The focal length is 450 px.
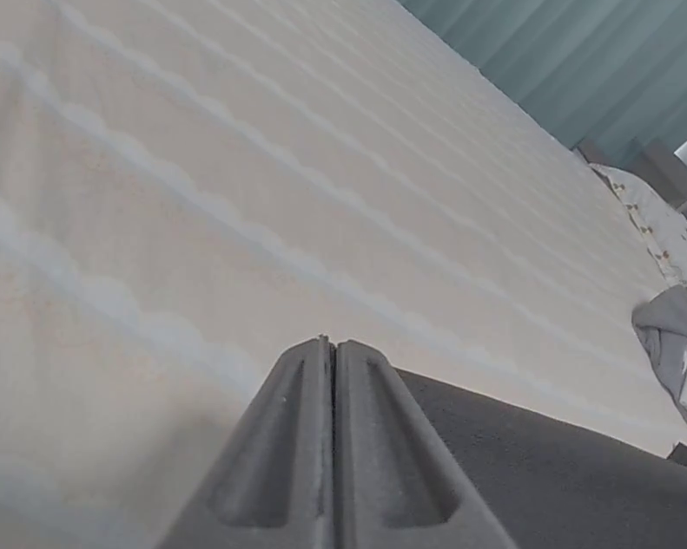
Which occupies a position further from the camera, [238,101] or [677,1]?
[677,1]

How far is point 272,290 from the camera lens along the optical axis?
23.2 cm

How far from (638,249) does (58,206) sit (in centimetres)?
118.7

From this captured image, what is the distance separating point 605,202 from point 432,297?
3.370 ft

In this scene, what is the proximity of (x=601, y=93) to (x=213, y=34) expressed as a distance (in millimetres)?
1643

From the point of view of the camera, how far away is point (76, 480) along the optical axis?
0.134 meters

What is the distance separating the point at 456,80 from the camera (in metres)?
0.826

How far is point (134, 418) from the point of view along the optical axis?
15.7 cm

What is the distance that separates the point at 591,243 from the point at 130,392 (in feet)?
2.518

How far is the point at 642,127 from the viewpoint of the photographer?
1567mm

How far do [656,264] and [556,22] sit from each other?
34.27 inches

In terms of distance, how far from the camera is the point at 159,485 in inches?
5.97

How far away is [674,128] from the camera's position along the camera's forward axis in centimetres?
156.1

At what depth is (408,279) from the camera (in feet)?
1.040

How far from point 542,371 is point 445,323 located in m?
0.115

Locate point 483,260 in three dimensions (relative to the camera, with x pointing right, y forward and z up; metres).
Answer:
(0.127, 0.411, 0.009)

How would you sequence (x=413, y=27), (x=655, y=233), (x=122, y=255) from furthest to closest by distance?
1. (x=655, y=233)
2. (x=413, y=27)
3. (x=122, y=255)

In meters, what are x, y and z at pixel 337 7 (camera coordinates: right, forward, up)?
(-0.008, 0.594, 0.395)

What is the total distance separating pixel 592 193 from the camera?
3.414ft

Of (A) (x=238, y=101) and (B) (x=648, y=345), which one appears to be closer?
(A) (x=238, y=101)

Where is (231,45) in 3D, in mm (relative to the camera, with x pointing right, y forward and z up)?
(-93, 328, 183)

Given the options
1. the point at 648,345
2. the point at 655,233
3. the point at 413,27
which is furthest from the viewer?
the point at 655,233

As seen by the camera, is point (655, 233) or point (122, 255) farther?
point (655, 233)
